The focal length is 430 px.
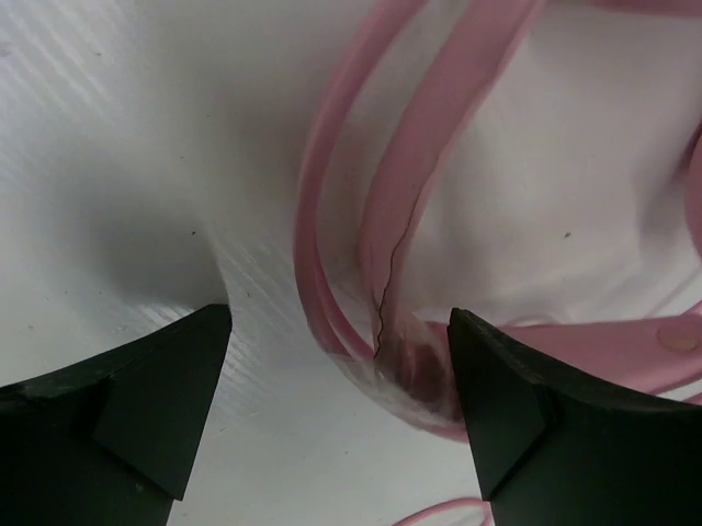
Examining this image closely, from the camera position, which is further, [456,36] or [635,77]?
[635,77]

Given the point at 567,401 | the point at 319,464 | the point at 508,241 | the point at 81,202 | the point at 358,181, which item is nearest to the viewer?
the point at 567,401

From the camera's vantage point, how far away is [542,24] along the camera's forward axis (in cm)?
13.2

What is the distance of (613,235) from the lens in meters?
0.19

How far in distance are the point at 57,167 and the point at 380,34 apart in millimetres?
95

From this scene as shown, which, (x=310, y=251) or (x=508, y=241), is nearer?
(x=310, y=251)

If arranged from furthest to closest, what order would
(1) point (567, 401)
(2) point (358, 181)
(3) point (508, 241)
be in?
(3) point (508, 241) → (2) point (358, 181) → (1) point (567, 401)

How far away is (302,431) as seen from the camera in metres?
0.20

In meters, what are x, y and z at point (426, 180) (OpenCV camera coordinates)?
(0.025, -0.029, 0.143)

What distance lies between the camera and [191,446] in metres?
0.13

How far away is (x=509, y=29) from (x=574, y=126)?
4.8cm

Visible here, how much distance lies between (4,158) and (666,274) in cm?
27.0

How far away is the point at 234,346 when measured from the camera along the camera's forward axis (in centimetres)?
16.1

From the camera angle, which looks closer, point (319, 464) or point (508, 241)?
point (508, 241)

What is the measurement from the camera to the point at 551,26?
0.13 metres

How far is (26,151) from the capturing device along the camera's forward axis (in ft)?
0.36

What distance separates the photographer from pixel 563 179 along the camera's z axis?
0.542ft

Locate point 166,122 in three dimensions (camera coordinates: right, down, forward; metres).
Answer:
(-0.050, -0.039, 0.116)

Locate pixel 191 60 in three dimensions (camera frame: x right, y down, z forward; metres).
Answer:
(-0.041, -0.054, 0.111)

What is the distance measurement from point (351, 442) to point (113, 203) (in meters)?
0.15

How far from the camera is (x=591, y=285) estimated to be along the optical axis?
20.2 cm

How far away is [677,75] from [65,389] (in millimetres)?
208

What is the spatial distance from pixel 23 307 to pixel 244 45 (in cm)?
10.3
